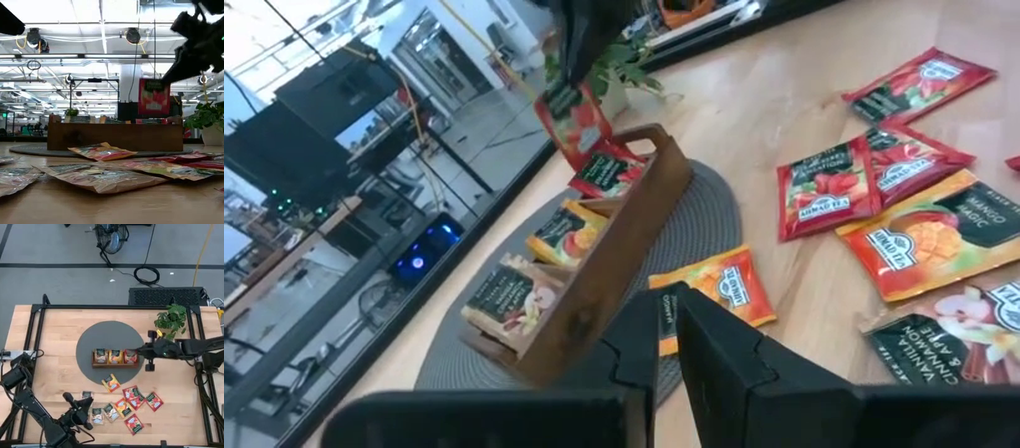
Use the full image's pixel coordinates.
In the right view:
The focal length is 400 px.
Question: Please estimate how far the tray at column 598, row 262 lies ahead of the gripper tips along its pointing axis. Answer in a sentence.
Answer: Measured along the approach axis, the fingertips are short of the tray at column 598, row 262 by 18.7 centimetres.

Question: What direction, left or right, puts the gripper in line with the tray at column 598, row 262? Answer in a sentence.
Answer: With the gripper as reference, the tray at column 598, row 262 sits to the left.

